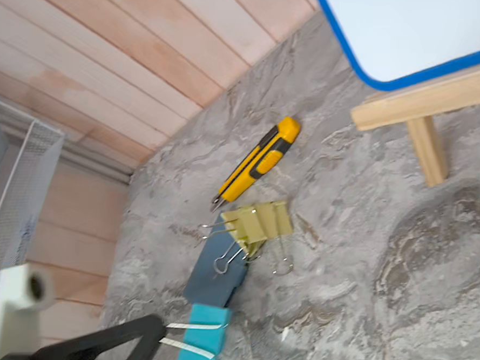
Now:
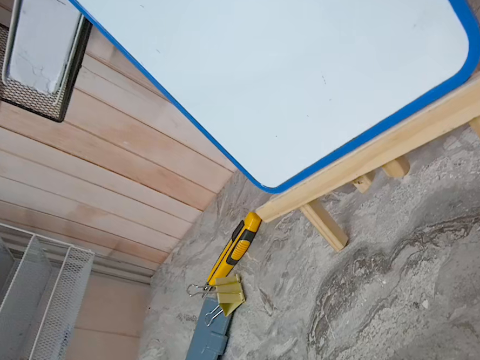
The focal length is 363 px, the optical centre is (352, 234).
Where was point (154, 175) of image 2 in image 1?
[149, 49]
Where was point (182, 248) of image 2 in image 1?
[176, 147]
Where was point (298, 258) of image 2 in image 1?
[360, 185]
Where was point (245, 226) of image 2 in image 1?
[280, 134]
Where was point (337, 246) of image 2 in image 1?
[434, 179]
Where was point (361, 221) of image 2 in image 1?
[469, 151]
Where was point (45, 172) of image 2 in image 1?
[2, 16]
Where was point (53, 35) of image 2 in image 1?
out of view
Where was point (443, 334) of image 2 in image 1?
out of view
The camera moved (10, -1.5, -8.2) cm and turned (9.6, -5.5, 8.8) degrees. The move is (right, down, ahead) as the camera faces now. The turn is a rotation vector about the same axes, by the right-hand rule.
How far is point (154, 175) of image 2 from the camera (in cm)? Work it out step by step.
Same point in image 1: (149, 49)
Lens distortion: small, but non-square pixels can throw off triangulation
Depth ≈ 72.2 cm
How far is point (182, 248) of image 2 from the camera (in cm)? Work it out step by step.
Same point in image 1: (176, 147)
Lens distortion: small, but non-square pixels can throw off triangulation
Depth ≈ 79.5 cm
